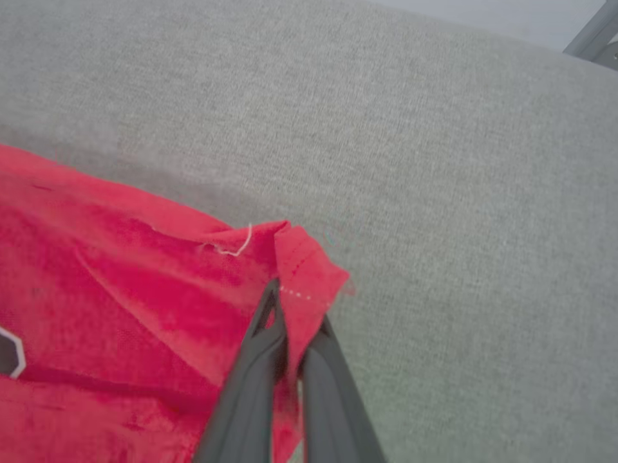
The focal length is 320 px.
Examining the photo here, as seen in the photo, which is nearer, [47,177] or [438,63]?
[47,177]

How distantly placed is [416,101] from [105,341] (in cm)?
23.3

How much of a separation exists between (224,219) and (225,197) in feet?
0.04

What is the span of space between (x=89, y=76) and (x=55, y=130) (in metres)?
0.04

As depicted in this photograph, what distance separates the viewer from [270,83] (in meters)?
0.21

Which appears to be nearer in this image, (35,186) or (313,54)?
(35,186)

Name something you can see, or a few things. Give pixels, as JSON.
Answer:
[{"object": "loose white thread", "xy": [249, 236]}]

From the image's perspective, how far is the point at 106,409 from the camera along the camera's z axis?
0.455 feet

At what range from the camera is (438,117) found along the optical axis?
0.21 m

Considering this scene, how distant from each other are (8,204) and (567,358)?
1.029 feet

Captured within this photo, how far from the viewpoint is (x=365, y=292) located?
0.17 metres

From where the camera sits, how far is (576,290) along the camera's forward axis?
0.19 metres

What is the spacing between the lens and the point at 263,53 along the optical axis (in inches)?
8.63

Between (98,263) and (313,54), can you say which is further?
(313,54)

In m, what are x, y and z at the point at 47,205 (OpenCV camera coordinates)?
(-0.141, -0.014, 0.158)

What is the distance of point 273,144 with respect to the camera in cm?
19.5

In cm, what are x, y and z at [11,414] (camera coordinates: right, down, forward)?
(-14.2, 8.8, 13.4)

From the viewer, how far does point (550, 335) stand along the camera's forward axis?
0.18 m
